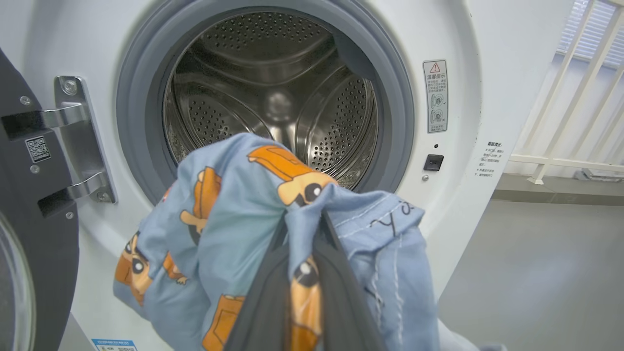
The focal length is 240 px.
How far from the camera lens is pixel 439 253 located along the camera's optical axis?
13.74 inches

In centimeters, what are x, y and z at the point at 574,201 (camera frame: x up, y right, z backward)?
(-16.1, 148.4, -127.7)

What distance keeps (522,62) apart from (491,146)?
0.308ft

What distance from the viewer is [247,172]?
9.3cm

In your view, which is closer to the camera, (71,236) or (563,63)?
(71,236)

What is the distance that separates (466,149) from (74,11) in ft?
1.342

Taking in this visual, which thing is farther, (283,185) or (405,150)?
(405,150)

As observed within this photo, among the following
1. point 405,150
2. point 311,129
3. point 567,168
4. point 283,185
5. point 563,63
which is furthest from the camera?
point 567,168

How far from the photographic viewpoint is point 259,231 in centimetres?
9.2

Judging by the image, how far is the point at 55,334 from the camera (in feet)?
0.668

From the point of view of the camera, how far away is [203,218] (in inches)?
4.07

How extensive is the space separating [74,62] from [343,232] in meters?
0.278

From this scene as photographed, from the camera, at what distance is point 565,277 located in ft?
2.530

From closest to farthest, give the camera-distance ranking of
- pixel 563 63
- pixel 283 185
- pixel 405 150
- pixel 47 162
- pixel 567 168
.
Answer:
pixel 283 185
pixel 47 162
pixel 405 150
pixel 563 63
pixel 567 168

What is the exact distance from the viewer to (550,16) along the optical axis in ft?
0.726

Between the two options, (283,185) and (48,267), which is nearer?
(283,185)

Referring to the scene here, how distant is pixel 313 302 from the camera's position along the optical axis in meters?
0.065

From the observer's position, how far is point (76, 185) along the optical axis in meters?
0.223

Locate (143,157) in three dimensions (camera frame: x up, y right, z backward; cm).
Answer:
(1.6, -17.6, -24.8)

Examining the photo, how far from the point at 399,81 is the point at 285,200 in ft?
0.731

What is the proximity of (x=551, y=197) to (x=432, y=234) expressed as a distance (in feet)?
4.829

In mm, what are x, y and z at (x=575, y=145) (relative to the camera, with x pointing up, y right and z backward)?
(155, 1491, -1276)

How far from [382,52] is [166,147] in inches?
10.23
